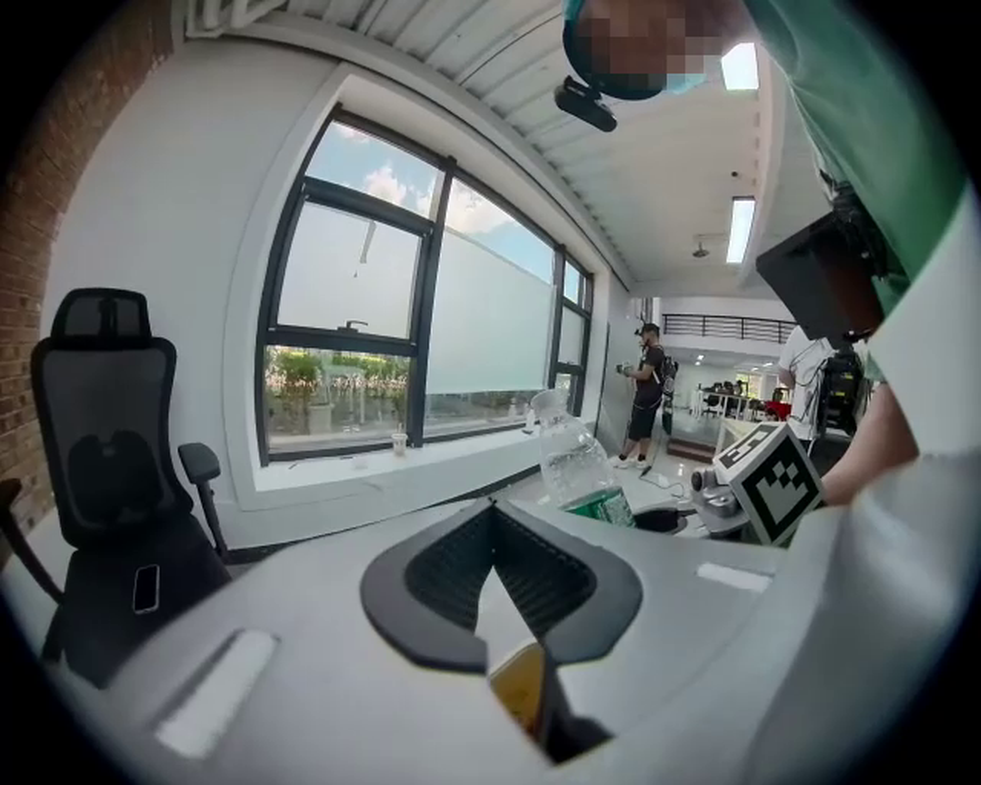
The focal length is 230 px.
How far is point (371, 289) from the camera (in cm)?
122.2
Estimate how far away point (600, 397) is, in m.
3.139
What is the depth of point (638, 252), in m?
2.657
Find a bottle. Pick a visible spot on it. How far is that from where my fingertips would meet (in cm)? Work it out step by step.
Where the fingertips would meet: at (502, 495), depth ≈ 11.0 cm
Bottle: at (577, 462), depth ≈ 18.5 cm
Ahead = object depth − fingertip depth = 18.5 − 11.0 = 7.5 cm
Right of the fingertips ≈ 6.9 cm
Down from the fingertips ≈ 0.9 cm
Straight-line distance = √(ahead² + right² + down²) = √(7.5² + 6.9² + 0.9²) = 10.2 cm
